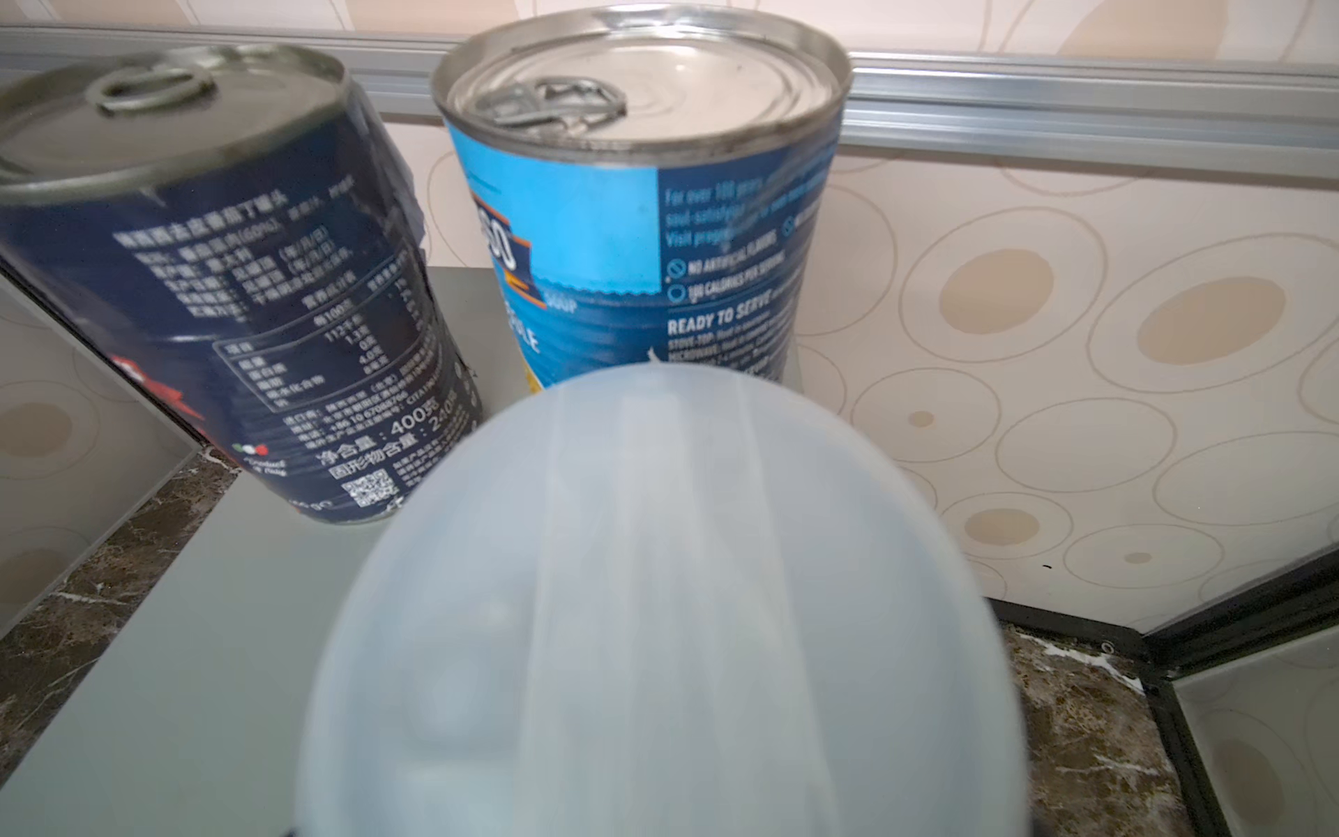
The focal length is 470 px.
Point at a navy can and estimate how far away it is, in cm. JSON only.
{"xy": [211, 219], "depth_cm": 8.7}
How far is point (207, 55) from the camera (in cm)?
11.7
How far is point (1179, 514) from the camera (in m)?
0.37
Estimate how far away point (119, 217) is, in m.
0.08
